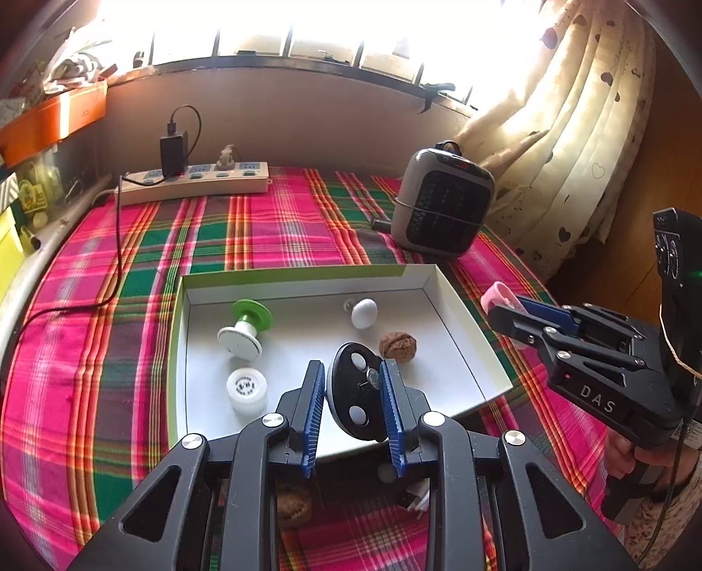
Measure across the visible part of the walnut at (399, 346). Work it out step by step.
Real size ≈ 3.0 cm
Edges: (379, 343), (416, 350)
Apparent size = √((416 − 379)² + (350 − 343)²) = 38 px
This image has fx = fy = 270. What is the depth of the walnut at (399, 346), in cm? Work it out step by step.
Distance from the camera = focal length × real size ÷ apparent size = 270 × 3.0 ÷ 38 = 21.3 cm
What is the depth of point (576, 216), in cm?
60.9
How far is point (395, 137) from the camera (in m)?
0.493
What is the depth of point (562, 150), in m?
0.484
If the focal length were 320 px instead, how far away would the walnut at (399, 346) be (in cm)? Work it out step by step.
Distance from the camera = focal length × real size ÷ apparent size = 320 × 3.0 ÷ 38 = 25.3 cm
